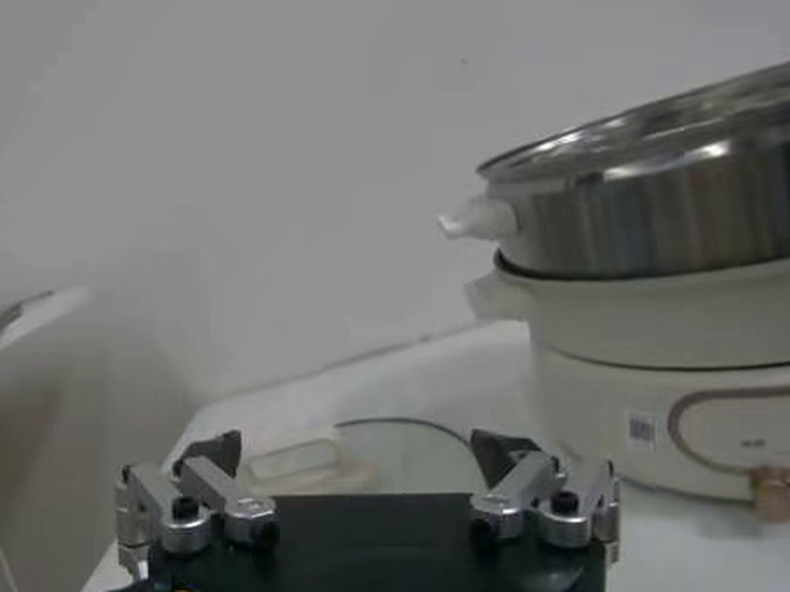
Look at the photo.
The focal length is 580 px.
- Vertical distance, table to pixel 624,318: 4.8 inches
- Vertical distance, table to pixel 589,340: 4.1 inches
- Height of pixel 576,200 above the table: 7.6 inches
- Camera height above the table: 9.7 inches
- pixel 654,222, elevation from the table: 6.9 inches
